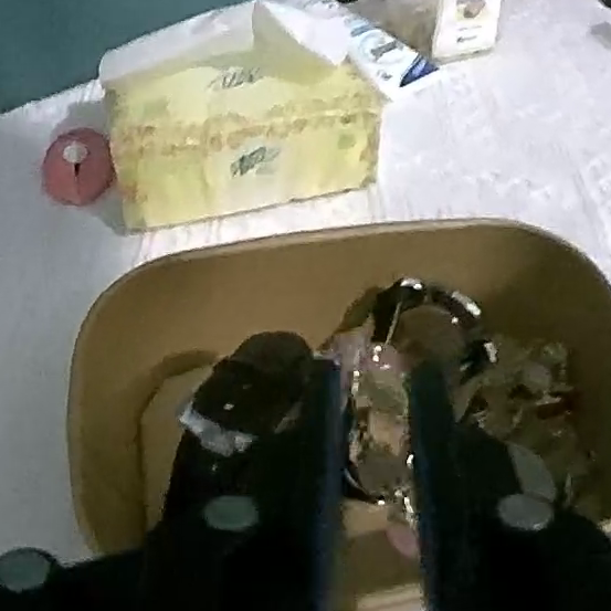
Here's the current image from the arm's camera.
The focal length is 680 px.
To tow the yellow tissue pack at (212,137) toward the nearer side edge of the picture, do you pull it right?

no

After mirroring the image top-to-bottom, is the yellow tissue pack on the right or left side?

left

